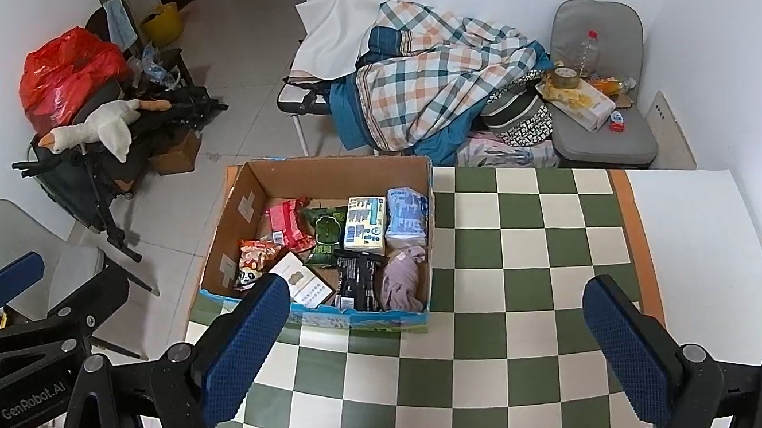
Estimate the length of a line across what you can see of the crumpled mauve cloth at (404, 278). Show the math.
Physical size ≈ 5.5 cm
Edges: (382, 278), (419, 278)
Size in the image = 419 - 382 = 37 px
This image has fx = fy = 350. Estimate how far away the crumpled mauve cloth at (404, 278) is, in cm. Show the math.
Depth = focal length * physical size / size in the image = 350 * 5.5 / 37 = 52.0 cm
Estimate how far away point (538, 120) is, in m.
1.187
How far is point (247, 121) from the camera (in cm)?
184.7
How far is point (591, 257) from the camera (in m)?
0.562
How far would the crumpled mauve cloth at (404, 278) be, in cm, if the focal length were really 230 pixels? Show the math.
Depth = focal length * physical size / size in the image = 230 * 5.5 / 37 = 34.2 cm
